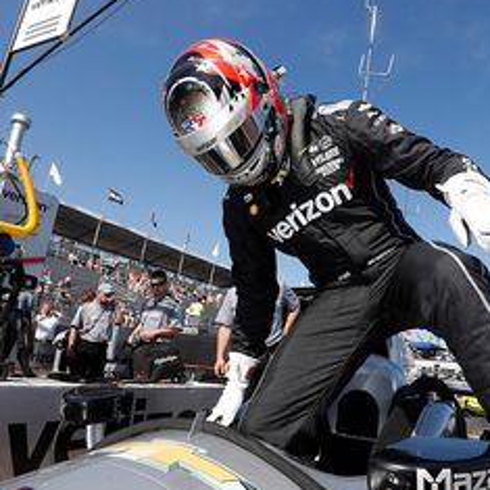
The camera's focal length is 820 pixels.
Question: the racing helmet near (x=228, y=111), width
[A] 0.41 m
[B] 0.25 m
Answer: [B] 0.25 m

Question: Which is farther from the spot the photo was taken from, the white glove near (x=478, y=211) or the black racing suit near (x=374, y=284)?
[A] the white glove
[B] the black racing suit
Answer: [B] the black racing suit

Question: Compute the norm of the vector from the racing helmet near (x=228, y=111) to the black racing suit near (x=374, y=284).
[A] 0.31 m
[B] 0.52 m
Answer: [B] 0.52 m

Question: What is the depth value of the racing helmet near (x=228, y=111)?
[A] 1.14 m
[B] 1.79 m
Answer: [B] 1.79 m

